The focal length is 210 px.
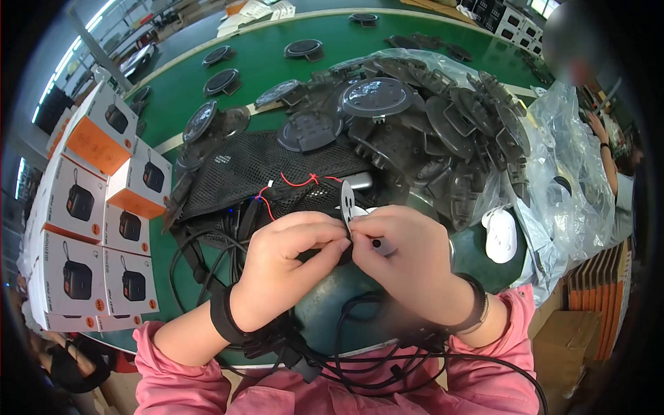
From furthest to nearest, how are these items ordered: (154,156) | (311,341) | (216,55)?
(216,55)
(154,156)
(311,341)

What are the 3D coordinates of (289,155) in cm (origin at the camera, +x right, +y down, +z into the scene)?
(-4.3, -6.8, 25.3)

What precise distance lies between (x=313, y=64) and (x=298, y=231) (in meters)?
0.470

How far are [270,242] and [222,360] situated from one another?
0.749 feet

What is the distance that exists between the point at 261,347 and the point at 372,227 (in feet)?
0.578

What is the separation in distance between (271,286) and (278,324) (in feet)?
0.273

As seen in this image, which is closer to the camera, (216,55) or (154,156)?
(154,156)

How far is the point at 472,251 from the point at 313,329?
0.249 m

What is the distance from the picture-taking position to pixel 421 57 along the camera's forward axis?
0.296 metres

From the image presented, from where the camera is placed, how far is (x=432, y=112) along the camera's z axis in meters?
0.214

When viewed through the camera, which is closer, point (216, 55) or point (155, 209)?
point (155, 209)

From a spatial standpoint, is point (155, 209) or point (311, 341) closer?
point (311, 341)

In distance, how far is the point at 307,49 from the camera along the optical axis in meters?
0.379

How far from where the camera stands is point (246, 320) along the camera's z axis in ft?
0.531

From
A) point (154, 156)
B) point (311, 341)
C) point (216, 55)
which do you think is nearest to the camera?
point (311, 341)

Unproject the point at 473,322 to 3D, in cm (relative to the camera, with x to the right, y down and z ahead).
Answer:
(16.0, 11.9, 16.3)

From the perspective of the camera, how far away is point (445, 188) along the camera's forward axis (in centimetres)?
23.7

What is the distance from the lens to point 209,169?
0.251m

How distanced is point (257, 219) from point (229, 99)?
0.975ft

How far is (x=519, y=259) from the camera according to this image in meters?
0.237

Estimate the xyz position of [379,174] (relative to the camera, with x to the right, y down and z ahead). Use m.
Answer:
(0.066, -0.044, 0.244)

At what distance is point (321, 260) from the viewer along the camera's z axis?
0.172 metres

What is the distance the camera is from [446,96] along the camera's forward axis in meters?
0.231
